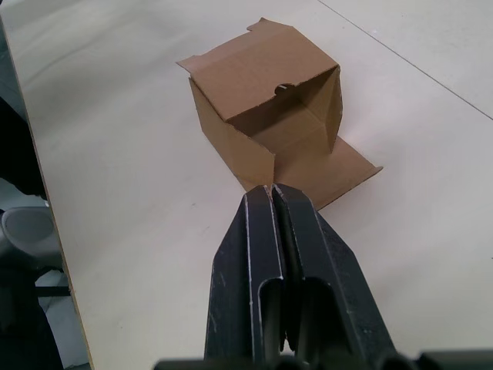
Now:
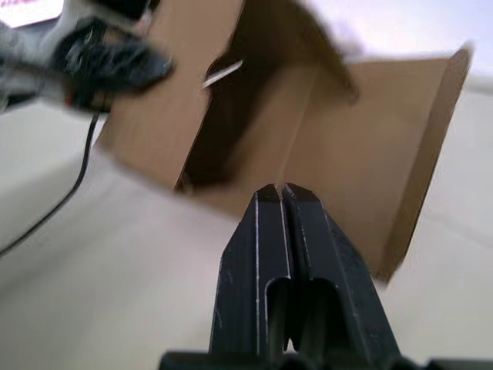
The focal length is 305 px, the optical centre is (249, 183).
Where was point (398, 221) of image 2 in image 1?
moved
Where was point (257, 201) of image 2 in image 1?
on the gripper
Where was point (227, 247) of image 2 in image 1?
on the gripper
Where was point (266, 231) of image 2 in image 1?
on the gripper
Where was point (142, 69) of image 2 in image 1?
out of view
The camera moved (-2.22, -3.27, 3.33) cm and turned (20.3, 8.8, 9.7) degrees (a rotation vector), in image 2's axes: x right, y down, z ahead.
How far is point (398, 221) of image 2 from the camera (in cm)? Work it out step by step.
In image 1: it moved, so can't triangulate
Estimated depth ≈ 10.1 cm
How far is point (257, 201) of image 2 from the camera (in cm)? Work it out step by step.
In image 1: it moves with the camera, so can't triangulate
Estimated depth ≈ 7.9 cm
